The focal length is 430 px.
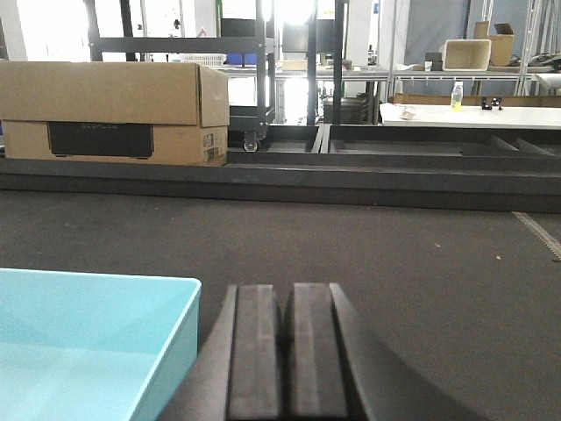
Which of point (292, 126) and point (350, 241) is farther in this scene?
point (292, 126)

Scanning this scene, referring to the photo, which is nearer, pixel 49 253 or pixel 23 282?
pixel 23 282

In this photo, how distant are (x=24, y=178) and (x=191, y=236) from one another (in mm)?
498

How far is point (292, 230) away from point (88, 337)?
1.335ft

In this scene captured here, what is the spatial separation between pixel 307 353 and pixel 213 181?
0.88 meters

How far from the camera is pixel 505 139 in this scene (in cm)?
173.5

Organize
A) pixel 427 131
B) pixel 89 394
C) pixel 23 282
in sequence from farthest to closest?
pixel 427 131
pixel 23 282
pixel 89 394

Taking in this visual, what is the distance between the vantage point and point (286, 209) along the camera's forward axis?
2.981 ft

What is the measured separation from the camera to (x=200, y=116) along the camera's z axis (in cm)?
94.5

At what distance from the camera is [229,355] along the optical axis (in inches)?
3.36

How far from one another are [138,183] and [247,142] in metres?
0.71

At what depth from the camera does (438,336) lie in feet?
1.73

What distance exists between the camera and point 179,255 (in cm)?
72.2

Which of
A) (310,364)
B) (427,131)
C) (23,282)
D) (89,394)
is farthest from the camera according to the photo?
(427,131)

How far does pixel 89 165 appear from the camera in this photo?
0.97 m

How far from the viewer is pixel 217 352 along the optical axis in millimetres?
87

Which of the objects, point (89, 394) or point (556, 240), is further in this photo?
point (556, 240)

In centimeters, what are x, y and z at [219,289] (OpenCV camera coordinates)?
(-8.6, 13.4, 62.2)

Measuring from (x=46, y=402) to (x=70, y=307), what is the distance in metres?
0.10

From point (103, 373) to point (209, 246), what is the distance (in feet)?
1.00

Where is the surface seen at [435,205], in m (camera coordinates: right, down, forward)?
(0.324, 0.018, 0.898)

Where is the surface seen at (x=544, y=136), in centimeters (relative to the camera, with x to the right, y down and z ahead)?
(104.0, -23.8, 169.8)

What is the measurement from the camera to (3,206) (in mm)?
935
